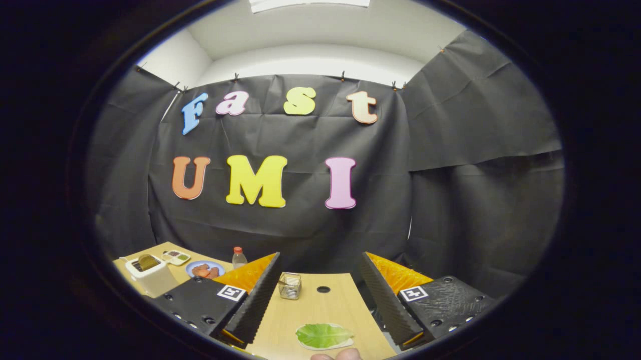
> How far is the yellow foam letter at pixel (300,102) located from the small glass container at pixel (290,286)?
1079 mm
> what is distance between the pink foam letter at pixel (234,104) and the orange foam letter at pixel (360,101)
822 mm
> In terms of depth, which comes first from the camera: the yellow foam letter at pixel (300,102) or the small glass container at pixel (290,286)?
the small glass container
